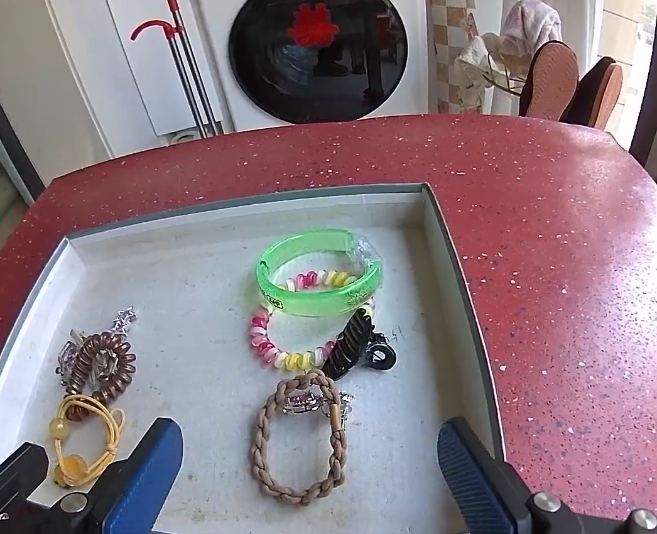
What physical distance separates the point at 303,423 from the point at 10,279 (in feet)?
1.179

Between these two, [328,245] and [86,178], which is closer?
[328,245]

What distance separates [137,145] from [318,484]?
115.2 centimetres

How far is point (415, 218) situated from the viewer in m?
0.264

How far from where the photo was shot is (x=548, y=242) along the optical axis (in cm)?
25.4

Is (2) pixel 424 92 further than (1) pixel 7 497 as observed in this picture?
Yes

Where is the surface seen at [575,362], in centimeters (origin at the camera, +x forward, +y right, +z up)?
(18.5, 14.4, -4.9)

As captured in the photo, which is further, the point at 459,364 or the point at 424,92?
the point at 424,92

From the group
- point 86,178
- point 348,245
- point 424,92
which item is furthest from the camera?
point 424,92

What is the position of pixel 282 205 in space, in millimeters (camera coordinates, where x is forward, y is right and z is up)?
(264, -31, 43)

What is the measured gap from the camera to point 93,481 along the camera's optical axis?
155mm

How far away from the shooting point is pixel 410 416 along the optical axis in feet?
0.567

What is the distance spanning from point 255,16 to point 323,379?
1054mm

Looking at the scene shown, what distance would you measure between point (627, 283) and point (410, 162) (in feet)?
0.693

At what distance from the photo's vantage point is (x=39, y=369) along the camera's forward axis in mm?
218

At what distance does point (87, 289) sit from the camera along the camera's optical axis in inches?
10.58

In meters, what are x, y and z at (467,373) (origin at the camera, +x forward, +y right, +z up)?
(0.170, 0.067, -0.049)

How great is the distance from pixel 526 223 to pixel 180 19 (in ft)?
2.814

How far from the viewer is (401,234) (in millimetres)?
266

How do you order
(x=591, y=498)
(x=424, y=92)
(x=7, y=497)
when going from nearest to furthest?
(x=7, y=497) → (x=591, y=498) → (x=424, y=92)

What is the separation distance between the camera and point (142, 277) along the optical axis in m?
0.266

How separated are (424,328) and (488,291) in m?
0.055

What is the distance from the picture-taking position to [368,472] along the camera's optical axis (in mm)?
157
